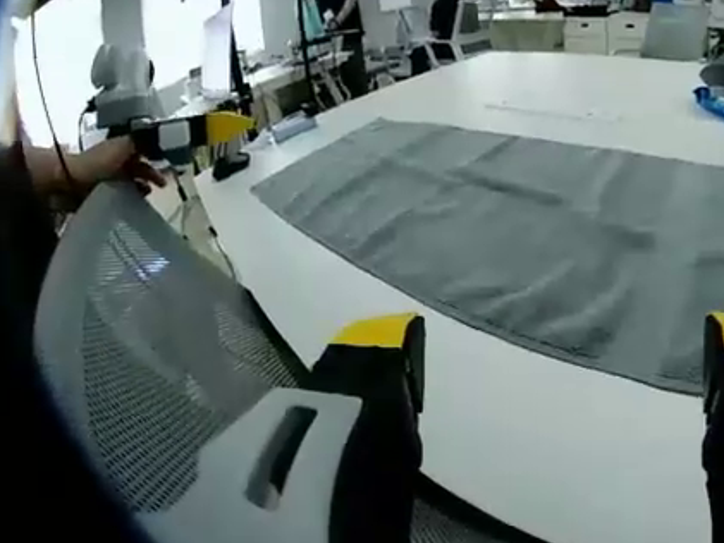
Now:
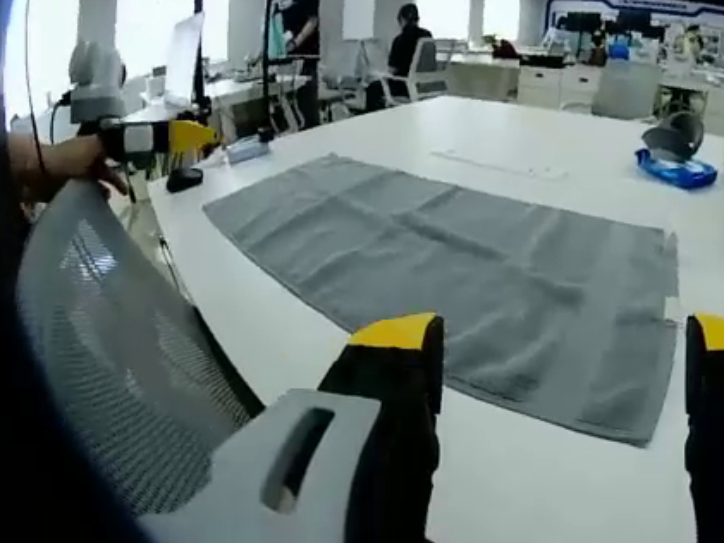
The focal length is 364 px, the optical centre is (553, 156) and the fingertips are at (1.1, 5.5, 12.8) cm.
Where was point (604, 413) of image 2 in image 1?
[684, 365]
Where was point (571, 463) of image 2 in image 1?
[644, 421]
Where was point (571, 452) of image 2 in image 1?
[646, 410]
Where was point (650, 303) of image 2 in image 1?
out of view
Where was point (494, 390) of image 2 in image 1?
[566, 346]
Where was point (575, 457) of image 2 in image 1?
[649, 415]
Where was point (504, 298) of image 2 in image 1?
[572, 246]
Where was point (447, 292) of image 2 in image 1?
[511, 244]
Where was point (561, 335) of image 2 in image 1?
[635, 283]
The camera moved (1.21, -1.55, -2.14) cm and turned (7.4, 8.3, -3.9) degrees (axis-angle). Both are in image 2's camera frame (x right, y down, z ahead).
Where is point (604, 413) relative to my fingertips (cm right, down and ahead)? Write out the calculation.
In image 1: (684, 365)
Lens distortion: too large to triangulate
Depth ≈ 21.9 cm
Right of the camera ≈ 3.8 cm
Down from the camera ≈ 19.1 cm
Offset = (right, down, depth) - fingertips = (3.8, 19.1, 21.9) - (1.1, 5.5, 12.8) = (2.7, 13.6, 9.1) cm
Between the fingers? no
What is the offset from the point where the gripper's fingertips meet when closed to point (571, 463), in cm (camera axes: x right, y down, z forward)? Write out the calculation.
In image 1: (644, 421)
Lens distortion: too large to triangulate
Depth ≈ 17.7 cm
Right of the camera ≈ 1.2 cm
Down from the camera ≈ 20.4 cm
Offset = (right, down, depth) - fingertips = (1.2, 20.4, 17.7) - (1.1, 5.5, 12.8) = (0.1, 14.9, 4.9) cm
Between the fingers? no
